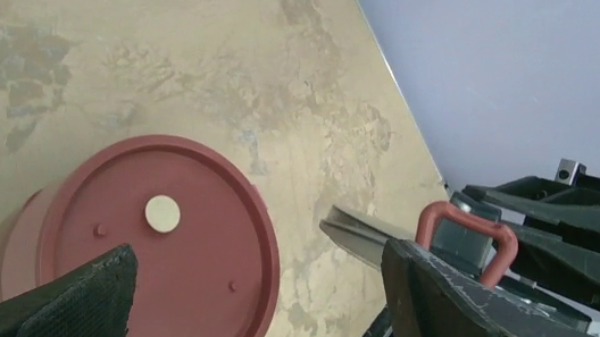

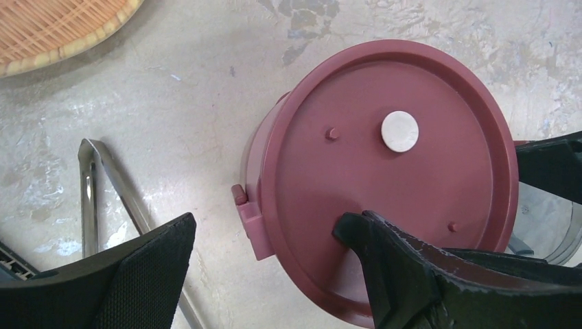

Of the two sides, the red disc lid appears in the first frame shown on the left.
